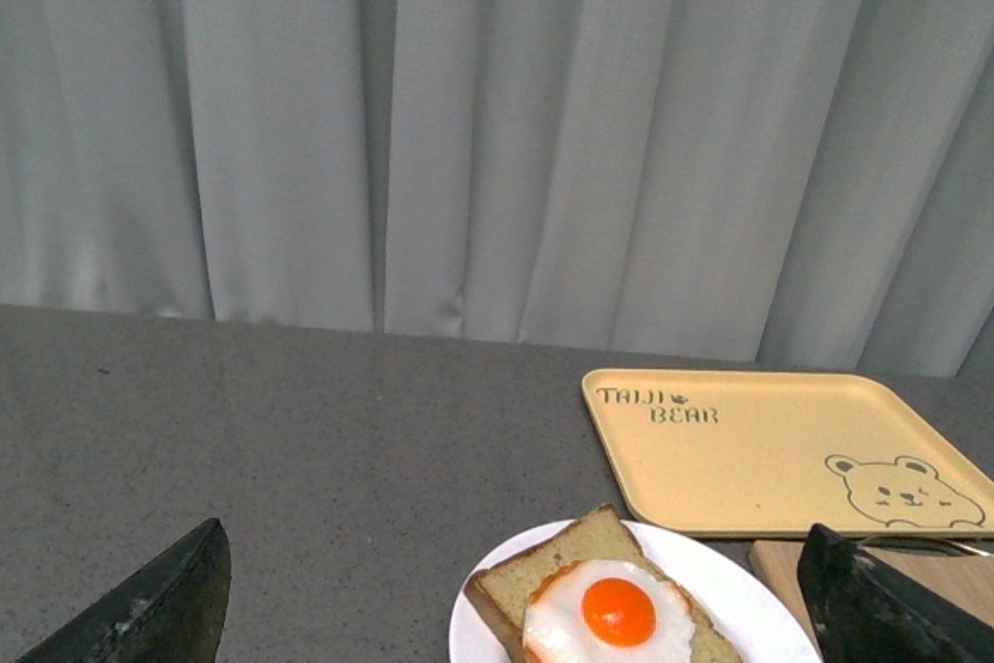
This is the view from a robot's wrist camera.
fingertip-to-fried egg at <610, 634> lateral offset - 7.1 cm right
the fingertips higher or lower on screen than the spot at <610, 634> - higher
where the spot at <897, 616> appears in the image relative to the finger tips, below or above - below
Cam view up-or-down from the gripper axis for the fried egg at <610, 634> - down
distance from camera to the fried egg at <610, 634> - 33.7 cm
